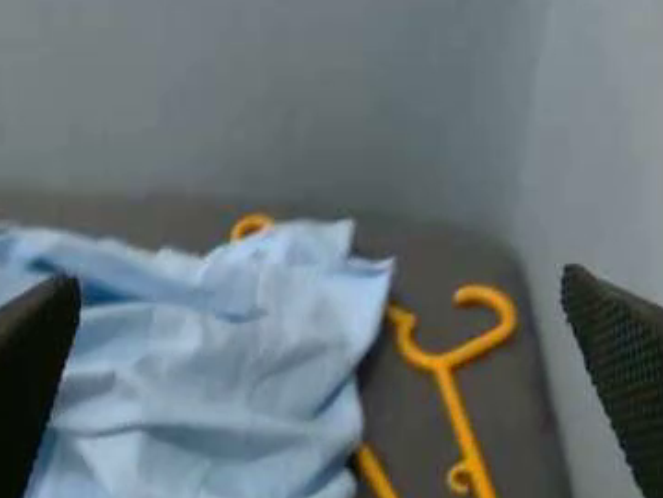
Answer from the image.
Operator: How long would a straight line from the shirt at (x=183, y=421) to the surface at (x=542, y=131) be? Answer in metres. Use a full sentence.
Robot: Measured in 3D, the distance from the shirt at (x=183, y=421) to the surface at (x=542, y=131) is 0.405 meters.
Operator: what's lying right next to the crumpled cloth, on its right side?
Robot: a plastic hanger
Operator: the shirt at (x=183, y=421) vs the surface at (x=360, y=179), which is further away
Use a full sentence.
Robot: For the shirt at (x=183, y=421) versus the surface at (x=360, y=179), the deeper object is the surface at (x=360, y=179).
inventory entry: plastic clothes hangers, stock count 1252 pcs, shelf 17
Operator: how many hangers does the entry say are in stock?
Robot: the entry lists 1252 pcs in stock.
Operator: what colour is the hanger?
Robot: orange-yellow
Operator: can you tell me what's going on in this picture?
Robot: a crumpled piece of light blue fabric, maybe a shirt, is lying on a dark surface with pale grey walls around it. there are orange plastic hangers by it, some of it partly covered by the cloth. two dark gripper fingers poke in from the left and right edges.
